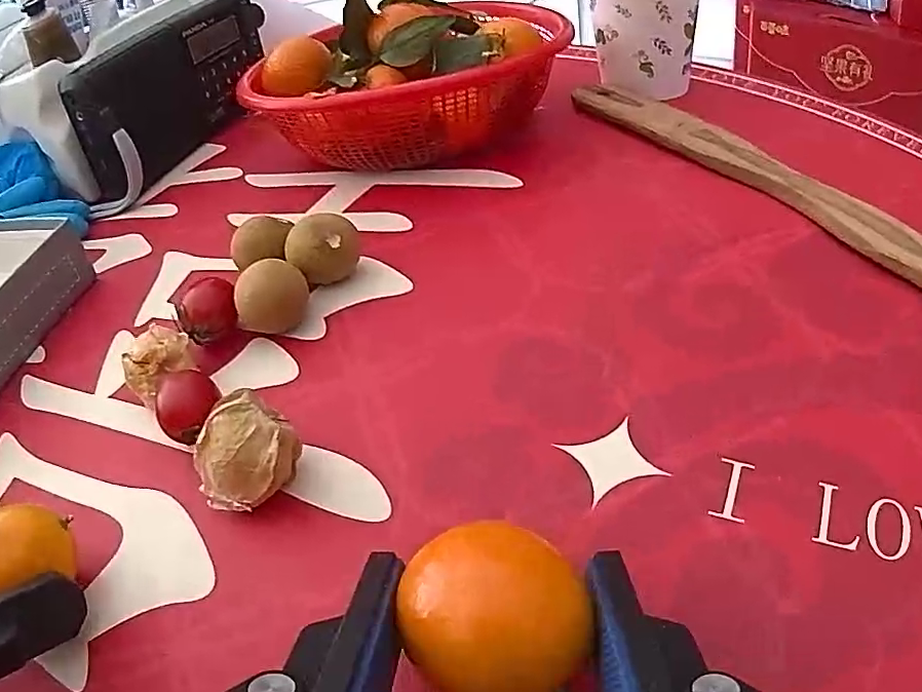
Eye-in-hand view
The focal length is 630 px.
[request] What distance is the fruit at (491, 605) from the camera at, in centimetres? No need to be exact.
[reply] 10 cm
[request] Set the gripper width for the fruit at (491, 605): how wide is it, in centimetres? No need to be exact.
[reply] 3 cm
